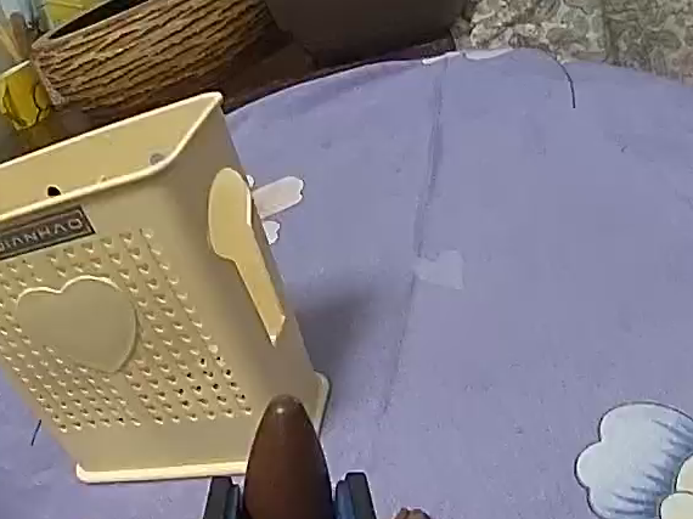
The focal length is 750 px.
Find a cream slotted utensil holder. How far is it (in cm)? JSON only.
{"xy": [112, 266], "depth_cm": 27.6}
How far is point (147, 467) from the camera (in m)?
0.356
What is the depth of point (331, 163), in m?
0.575
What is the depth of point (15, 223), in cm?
27.1
